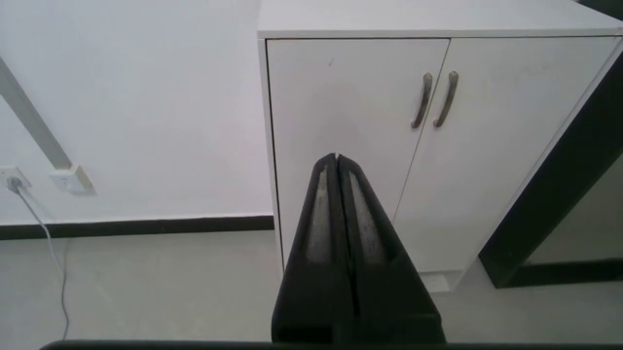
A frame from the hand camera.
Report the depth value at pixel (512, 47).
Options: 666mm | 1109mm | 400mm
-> 400mm
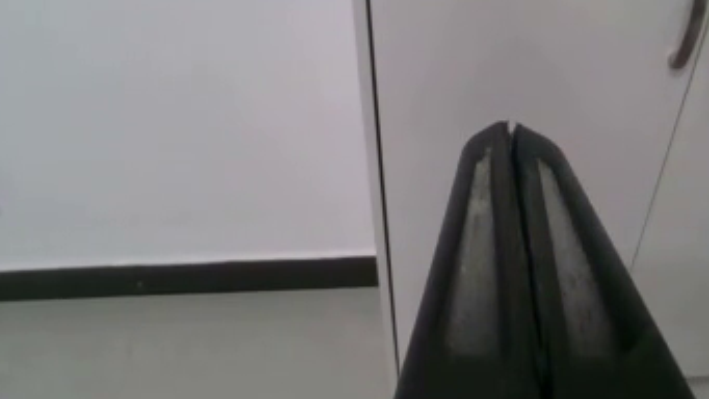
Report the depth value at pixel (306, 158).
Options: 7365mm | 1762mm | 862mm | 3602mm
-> 862mm
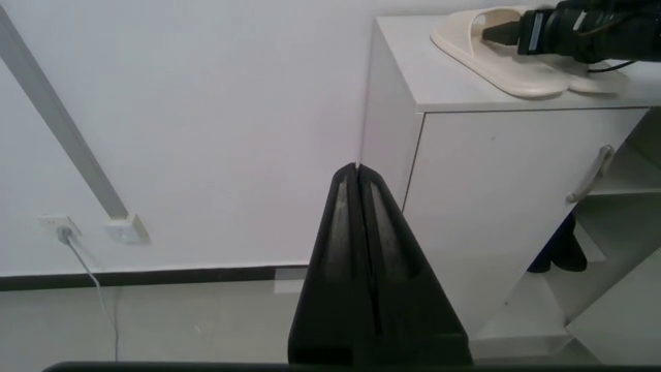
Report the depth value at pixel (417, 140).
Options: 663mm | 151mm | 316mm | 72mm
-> 316mm
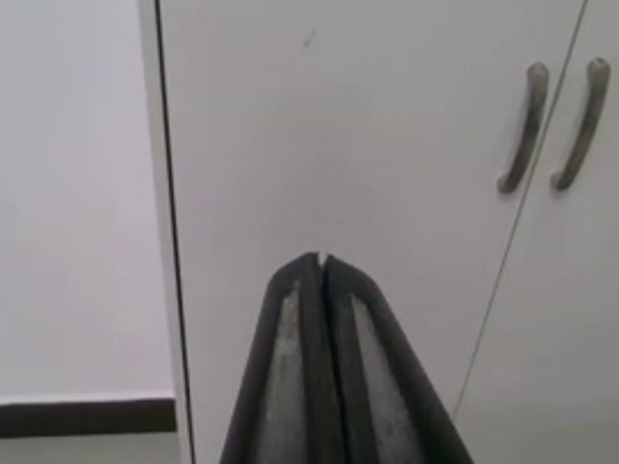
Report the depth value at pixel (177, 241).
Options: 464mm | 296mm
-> 464mm
